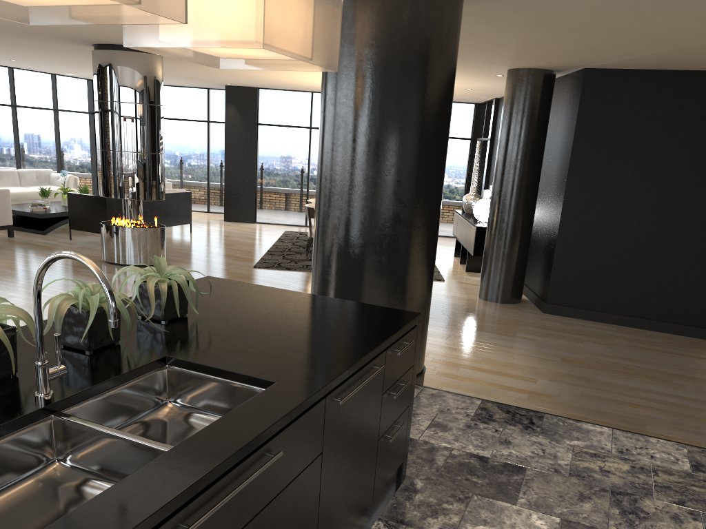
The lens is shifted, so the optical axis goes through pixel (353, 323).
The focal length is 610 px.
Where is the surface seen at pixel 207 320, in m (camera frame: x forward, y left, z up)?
(2.43, 0.58, 0.01)

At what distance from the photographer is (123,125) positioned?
7.61 meters

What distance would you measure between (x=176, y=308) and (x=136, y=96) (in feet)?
20.1

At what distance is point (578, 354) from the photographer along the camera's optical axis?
5.83m

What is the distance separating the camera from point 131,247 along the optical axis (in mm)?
8043

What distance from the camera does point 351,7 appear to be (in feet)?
11.5

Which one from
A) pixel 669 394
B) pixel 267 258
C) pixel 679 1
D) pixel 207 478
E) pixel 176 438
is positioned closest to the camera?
pixel 207 478

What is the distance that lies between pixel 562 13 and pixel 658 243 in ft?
11.0

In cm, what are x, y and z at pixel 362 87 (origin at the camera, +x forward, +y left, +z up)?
(361, -6, 139)

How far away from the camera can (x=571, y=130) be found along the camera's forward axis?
22.3ft

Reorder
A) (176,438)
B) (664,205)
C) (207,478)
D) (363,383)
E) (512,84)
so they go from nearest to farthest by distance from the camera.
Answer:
(207,478) → (176,438) → (363,383) → (664,205) → (512,84)

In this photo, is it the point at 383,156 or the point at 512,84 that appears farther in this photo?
the point at 512,84

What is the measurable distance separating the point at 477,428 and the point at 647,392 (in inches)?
85.7

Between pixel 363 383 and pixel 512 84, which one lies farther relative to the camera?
pixel 512 84

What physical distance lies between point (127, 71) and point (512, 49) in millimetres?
4612

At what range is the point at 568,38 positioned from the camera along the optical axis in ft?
16.4

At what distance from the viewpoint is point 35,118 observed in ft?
40.5

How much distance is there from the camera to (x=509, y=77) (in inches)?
277

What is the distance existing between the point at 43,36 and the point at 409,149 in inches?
225

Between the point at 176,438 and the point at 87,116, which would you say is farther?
the point at 87,116

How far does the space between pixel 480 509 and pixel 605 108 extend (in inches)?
210

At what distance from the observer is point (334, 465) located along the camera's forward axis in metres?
2.06

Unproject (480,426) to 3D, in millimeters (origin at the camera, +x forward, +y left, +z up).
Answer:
(3638, -760, -618)
